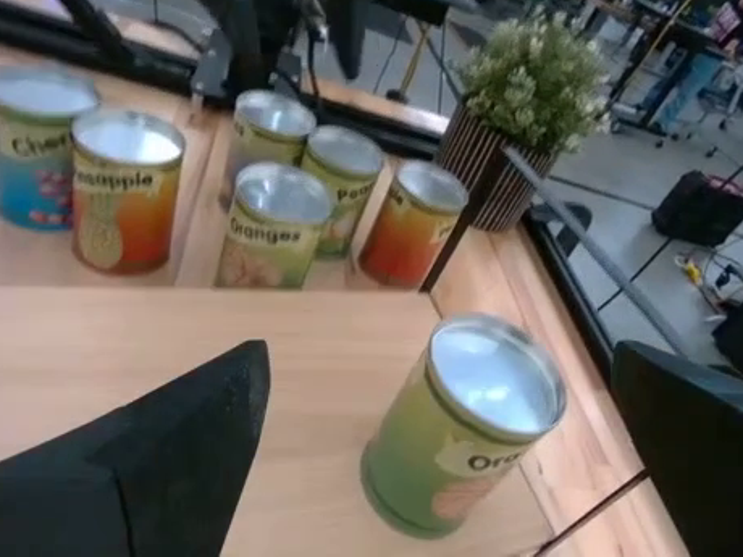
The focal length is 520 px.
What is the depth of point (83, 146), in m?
0.33
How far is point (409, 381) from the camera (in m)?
0.25
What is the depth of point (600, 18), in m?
4.40
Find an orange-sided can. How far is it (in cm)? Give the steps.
Location: (427, 199)
Edge pixels: (383, 283), (441, 167)
Span in pixels = sqrt((441 - 383)^2 + (283 - 167)^2) = 130 px
Real span: about 11.8 cm
Distance from the camera = focal length * real span / span in pixels = 520 * 11.8 / 130 = 47.2 cm
